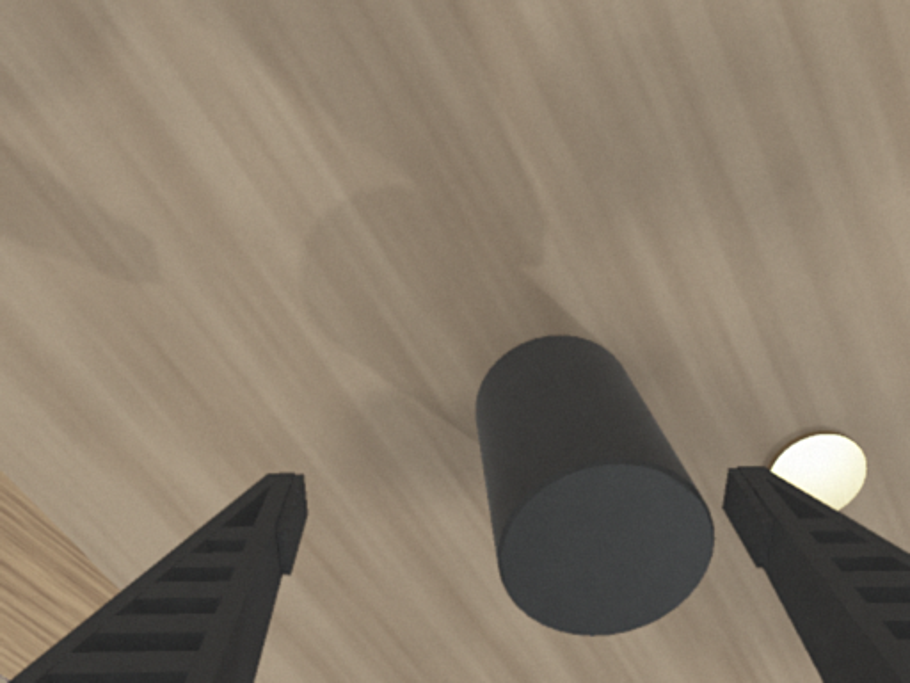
How far should the end effector advance along its axis to be level with point (365, 386)? Tell me briefly.

41 mm along the approach axis.

what's the side-to-side gap from the fingers to the cylinder
Answer in a sentence.

It's 10 mm to the right.

What is the lateral distance, with direction, from the gripper tips to the coin? Tell me briefly.

Estimate: 72 mm to the right.

Can you confirm the jaws are lined up with point (727, 146) to within 30 mm? (Y/N)

N.

How far does the TCP still need to travel forward to reach the level of the coin? Tell me briefly.

43 mm in the pointing direction.

Identify whether point (365, 386) is left or right of the gripper in the image. Tell me briefly.

Left.

